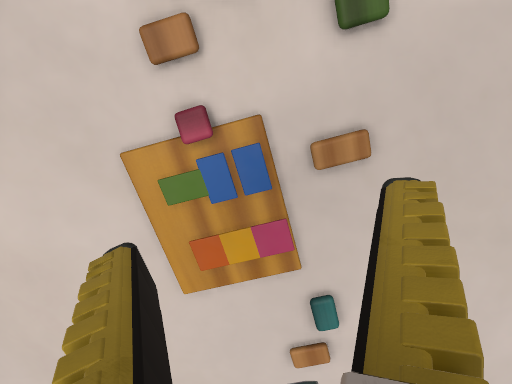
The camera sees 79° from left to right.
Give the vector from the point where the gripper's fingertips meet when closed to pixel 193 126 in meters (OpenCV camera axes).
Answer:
(-0.065, -0.087, 0.174)

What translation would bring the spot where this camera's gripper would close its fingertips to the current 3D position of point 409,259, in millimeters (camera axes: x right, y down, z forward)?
(37, -4, -59)

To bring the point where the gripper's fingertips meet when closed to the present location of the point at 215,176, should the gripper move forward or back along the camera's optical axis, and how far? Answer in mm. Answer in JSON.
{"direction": "forward", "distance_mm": 201}

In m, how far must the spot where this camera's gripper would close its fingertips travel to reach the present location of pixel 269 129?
0.209

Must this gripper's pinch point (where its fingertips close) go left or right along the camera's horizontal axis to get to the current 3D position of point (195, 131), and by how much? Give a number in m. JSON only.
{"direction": "left", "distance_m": 0.063}

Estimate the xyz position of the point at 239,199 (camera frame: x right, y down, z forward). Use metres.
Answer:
(-0.019, 0.009, 0.354)

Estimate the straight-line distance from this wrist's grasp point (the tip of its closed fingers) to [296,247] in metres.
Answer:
0.251

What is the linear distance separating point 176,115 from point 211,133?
39 millimetres

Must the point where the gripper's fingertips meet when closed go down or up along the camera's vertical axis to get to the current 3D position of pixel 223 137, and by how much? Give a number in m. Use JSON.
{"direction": "up", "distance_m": 0.079}

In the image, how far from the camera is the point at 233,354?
0.458m

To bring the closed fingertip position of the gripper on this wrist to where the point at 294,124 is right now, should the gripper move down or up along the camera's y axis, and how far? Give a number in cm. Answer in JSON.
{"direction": "up", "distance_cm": 9.2}

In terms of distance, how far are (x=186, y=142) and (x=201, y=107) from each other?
0.038 m

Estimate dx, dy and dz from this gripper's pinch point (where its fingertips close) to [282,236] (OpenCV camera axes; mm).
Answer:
(30, 32, 230)

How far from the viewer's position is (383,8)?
0.272 metres

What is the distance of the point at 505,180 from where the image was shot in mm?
347

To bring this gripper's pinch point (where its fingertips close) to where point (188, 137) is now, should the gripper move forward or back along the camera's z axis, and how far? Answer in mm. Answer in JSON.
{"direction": "forward", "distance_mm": 177}

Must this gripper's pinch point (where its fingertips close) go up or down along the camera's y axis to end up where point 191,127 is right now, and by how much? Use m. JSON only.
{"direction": "up", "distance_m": 0.087}

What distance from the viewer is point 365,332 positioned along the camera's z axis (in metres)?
0.067

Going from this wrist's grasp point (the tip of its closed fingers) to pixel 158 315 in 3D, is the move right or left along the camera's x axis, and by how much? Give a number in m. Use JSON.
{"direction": "left", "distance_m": 0.040}

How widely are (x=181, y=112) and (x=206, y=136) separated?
0.113 ft
